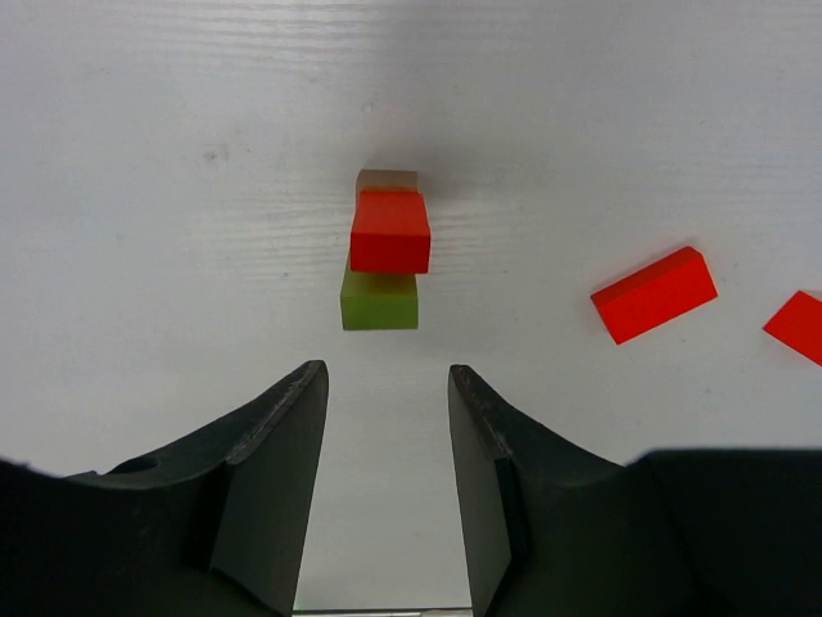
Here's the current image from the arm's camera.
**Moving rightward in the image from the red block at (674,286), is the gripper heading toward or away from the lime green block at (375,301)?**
Away from.

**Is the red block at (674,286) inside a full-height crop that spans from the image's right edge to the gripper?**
Yes.

